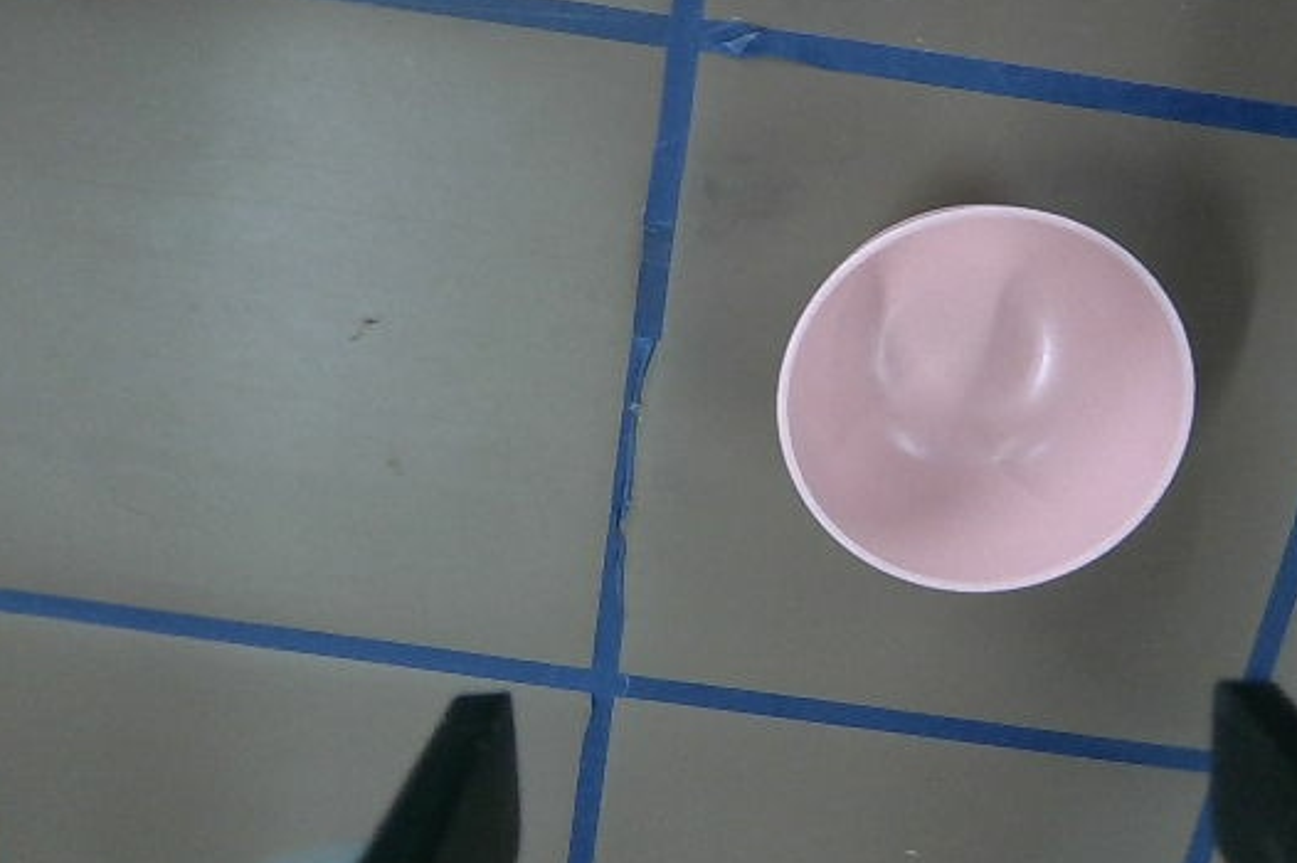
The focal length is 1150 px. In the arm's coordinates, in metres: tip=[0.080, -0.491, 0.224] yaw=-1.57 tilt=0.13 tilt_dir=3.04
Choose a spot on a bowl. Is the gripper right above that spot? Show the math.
Bowl: pixel (990, 373)
Spot straight below the gripper: (823, 342)
Offset right in the picture ~ 0.056 m
Offset up in the picture ~ -0.019 m
Picture right, in the arm's axes = (cos(yaw), sin(yaw)) = (cos(-1.57), sin(-1.57)) = (0.001, -1.000)
Picture up, in the arm's axes = (-sin(yaw), cos(yaw)) = (1.000, 0.001)
Move = offset right * picture right + offset up * picture up = 0.056 * (0.001, -1.000) + (-0.019) * (1.000, 0.001) = (-0.019, -0.056) m
Goal = tip + move = (0.080, -0.491) + (-0.019, -0.056) = (0.061, -0.547) m
Distance to move = sqrt((-0.019)**2 + (-0.056)**2) = 0.059 m
Lined up (within 0.02 m)? 0.059 >= 0.02, so no
